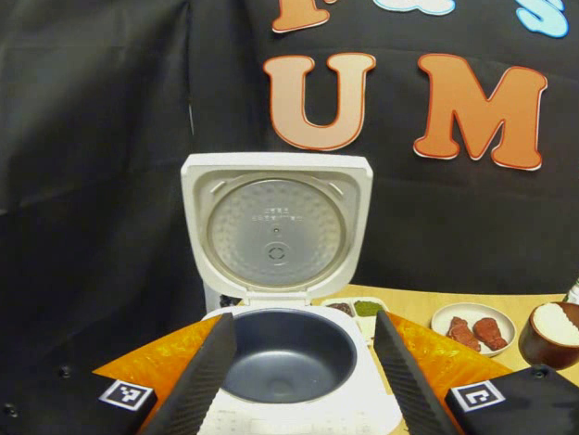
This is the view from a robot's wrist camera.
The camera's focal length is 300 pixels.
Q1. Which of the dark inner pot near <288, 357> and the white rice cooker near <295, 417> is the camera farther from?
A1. The dark inner pot

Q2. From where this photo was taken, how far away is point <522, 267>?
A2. 62.1 cm

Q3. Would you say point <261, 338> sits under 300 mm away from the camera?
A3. No

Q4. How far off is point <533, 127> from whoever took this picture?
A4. 52.2 cm

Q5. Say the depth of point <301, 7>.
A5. 69.7 cm

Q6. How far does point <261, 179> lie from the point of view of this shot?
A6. 37.1 cm

